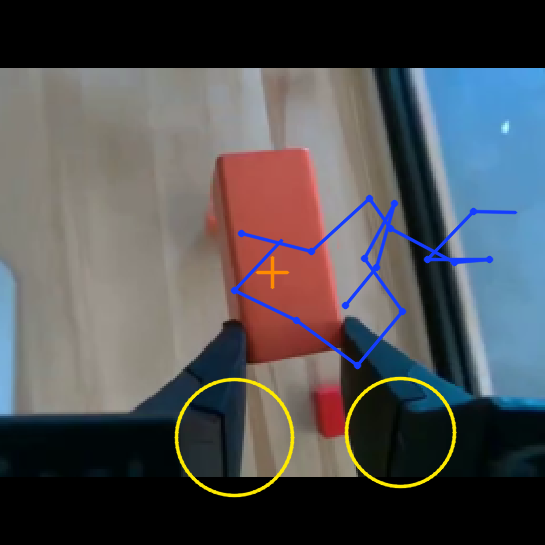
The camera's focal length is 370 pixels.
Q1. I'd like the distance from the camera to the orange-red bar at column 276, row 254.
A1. 10 cm

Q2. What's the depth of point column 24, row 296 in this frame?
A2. 23 cm

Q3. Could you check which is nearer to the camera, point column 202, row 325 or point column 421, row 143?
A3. Point column 202, row 325

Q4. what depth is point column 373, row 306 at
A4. 28 cm

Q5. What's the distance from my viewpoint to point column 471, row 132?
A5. 117 cm

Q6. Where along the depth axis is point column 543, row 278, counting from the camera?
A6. 115 cm

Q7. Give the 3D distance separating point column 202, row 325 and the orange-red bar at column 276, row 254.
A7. 16 cm

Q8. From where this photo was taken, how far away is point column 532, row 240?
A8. 116 cm

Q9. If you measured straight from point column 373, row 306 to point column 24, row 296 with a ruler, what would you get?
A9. 24 cm

